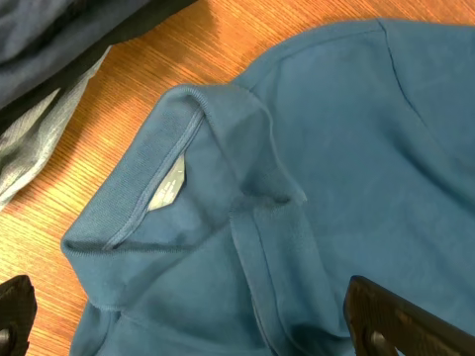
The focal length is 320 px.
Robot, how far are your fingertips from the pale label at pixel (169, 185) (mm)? 159 mm.
